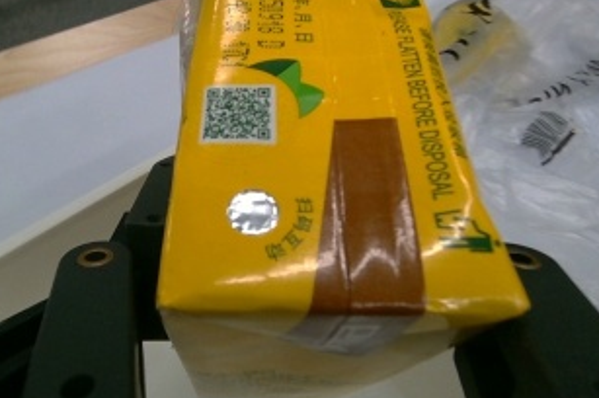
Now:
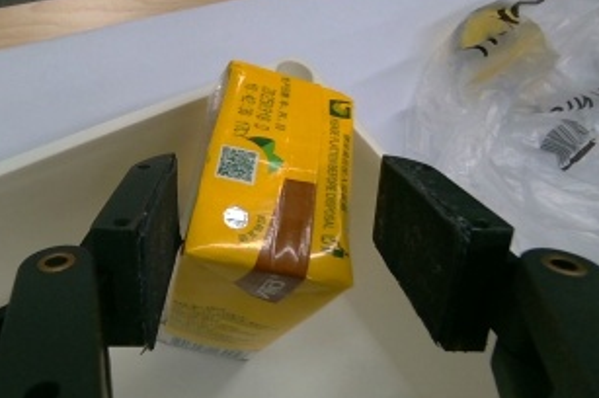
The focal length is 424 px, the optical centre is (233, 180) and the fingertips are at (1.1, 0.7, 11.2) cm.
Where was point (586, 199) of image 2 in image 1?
[567, 197]
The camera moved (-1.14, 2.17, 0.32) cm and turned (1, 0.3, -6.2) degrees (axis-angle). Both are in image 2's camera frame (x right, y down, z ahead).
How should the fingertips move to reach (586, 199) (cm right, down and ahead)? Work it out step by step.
Same point in image 1: (567, 197)
Lens distortion: small
Corrected for the turn = (567, 197) rotated by (-1, -0.3, 6.2) degrees = (560, 240)
Shift in y = 240 − 199 = 41 px
Pixels from centre = 240 − 180 = 60 px
Depth = (focal length × move down − pixels from centre × move ahead) / shift = (424 × 2.17 − 60 × 0.32) / 41 = (920.08 − 19.2) / 41 = 900.88 / 41 = 22.0 cm
Right of the camera ≈ 18.5 cm
Down from the camera ≈ 1.0 cm
From the fingertips = (right, down, depth) − fingertips = (18.5, 1.0, 22.0) − (1.1, 0.7, 11.2) = (17.4, 0.3, 10.8) cm
Would the fingertips close on that exact spot? no
